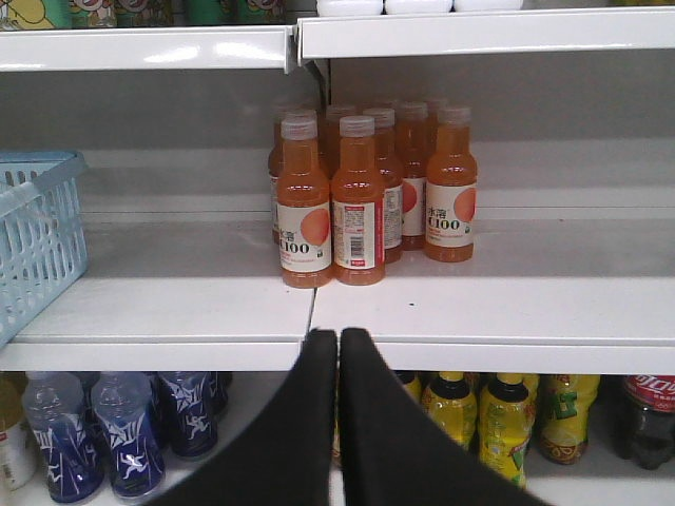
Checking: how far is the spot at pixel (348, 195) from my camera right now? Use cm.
I'd estimate 59 cm.
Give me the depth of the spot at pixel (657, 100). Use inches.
That's 30 in.
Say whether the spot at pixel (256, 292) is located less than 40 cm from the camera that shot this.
Nope
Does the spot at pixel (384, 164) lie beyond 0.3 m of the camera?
Yep
